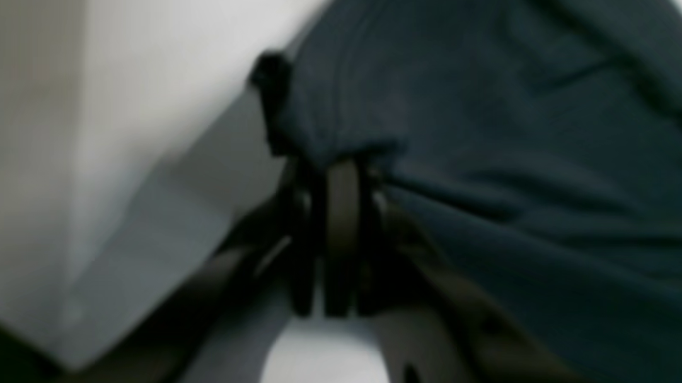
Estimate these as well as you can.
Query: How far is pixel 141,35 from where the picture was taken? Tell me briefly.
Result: In camera coordinates, pixel 141,35 has a depth of 0.182 m.
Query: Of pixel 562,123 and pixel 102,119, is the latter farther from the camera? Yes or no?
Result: no
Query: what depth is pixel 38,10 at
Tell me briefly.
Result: The distance from the camera to pixel 38,10 is 0.169 m.
